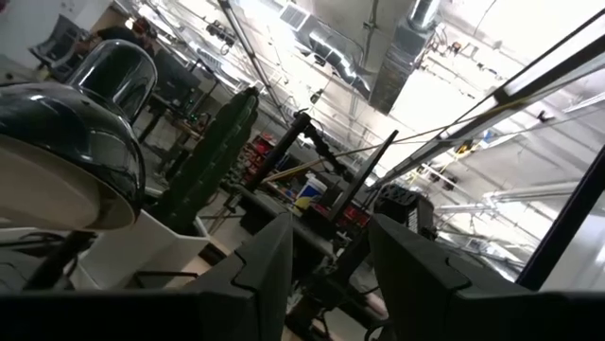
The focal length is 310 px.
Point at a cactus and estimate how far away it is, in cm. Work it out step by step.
Position in the image: (194, 185)
Edges: (196, 147), (228, 169)
Span in pixels = √((228 - 196)² + (169 - 147)²) = 39 px
Real span ≈ 5.8 cm
Depth = focal length · real span / span in pixels = 310 · 5.8 / 39 = 46.1 cm
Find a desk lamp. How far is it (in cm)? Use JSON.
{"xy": [72, 170], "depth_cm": 17.9}
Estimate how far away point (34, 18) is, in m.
3.846
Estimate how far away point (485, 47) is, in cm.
269.7
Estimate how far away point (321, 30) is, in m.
3.569
